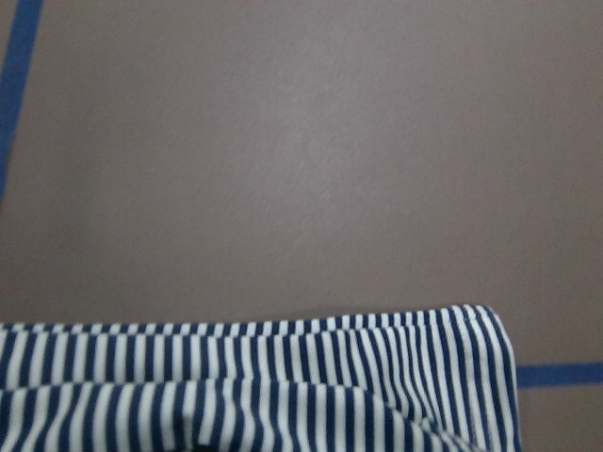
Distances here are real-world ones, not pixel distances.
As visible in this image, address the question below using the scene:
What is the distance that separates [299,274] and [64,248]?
9.3cm

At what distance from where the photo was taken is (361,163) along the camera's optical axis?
215 mm

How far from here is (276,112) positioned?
21.1 cm

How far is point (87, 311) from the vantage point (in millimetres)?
161

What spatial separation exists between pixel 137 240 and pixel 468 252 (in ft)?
0.504

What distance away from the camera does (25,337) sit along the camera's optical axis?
15.3cm

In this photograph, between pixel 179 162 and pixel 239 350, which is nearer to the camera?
pixel 239 350

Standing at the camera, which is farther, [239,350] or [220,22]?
[220,22]

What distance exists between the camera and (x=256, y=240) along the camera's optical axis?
189mm

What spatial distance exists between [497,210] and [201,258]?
153 millimetres

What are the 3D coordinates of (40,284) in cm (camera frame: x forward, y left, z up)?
(16.0, 9.7, -2.2)

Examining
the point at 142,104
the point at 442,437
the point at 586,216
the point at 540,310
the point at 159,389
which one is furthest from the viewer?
the point at 586,216

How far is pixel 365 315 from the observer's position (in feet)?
0.621

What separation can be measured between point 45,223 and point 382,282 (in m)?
0.141

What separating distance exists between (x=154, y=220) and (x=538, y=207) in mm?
197

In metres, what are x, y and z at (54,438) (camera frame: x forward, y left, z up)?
(0.140, 0.080, -0.069)

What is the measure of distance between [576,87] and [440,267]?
0.548 feet

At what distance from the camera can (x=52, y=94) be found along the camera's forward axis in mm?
185

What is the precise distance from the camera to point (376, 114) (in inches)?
8.95

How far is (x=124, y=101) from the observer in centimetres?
19.3

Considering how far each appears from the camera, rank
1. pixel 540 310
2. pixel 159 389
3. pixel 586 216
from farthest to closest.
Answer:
pixel 586 216
pixel 540 310
pixel 159 389

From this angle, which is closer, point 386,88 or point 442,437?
point 442,437

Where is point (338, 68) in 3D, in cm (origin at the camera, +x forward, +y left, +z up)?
(23.0, -1.9, 8.3)
